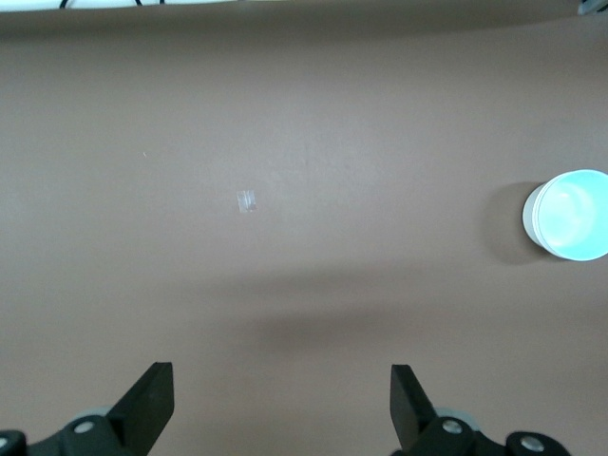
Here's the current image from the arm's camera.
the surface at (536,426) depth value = 547 mm
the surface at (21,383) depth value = 541 mm
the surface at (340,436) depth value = 547 mm
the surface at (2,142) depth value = 527 mm
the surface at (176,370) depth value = 542 mm
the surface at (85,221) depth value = 532 mm
